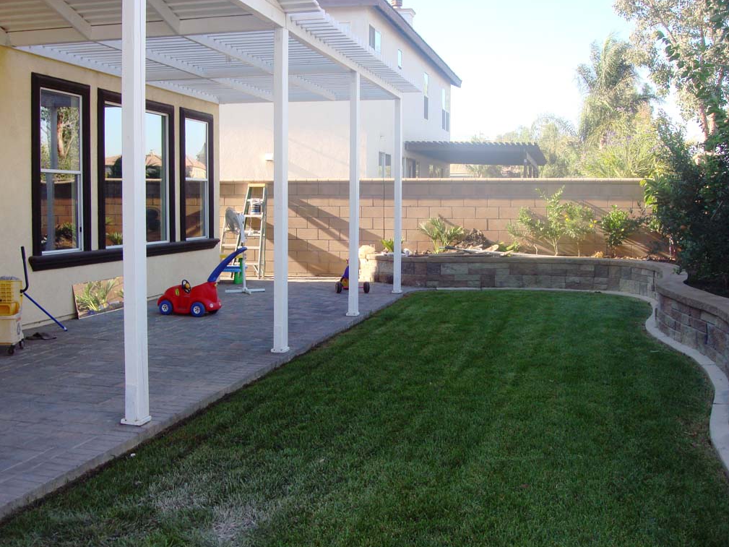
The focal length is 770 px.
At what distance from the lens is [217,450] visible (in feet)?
15.8

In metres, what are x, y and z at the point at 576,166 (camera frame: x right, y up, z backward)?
(9.61, 4.85, -35.01)

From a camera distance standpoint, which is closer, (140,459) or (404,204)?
(140,459)

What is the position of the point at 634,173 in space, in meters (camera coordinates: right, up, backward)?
(5.32, 1.98, -15.16)

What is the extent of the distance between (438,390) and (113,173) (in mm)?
6149

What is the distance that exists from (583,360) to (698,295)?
1394 mm

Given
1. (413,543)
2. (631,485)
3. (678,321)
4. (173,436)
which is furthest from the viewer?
(678,321)

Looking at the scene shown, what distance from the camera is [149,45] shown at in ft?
29.6

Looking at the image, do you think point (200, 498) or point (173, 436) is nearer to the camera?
point (200, 498)

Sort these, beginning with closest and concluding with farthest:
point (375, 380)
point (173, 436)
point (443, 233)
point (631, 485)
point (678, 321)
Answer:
1. point (631, 485)
2. point (173, 436)
3. point (375, 380)
4. point (678, 321)
5. point (443, 233)

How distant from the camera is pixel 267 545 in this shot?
11.6 ft

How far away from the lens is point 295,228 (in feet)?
51.9

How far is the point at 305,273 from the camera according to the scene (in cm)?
1599

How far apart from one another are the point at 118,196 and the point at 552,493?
8.08m

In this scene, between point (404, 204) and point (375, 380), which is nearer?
point (375, 380)

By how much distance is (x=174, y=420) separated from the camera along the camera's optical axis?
5454 millimetres

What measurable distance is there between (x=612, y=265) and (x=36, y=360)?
370 inches

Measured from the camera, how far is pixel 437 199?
1515cm

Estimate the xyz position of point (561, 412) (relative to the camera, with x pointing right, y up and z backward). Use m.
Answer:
(1.43, -1.01, -5.58)

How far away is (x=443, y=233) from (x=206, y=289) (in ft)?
20.0

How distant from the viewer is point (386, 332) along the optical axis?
9.03m

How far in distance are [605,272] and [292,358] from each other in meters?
7.47

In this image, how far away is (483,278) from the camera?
44.9 feet
